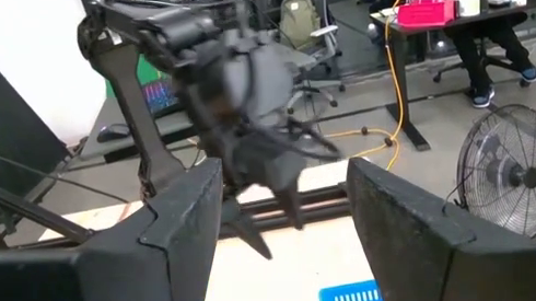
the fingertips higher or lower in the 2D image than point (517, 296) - higher
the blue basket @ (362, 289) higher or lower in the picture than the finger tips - lower
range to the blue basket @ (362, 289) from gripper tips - 40.6 cm
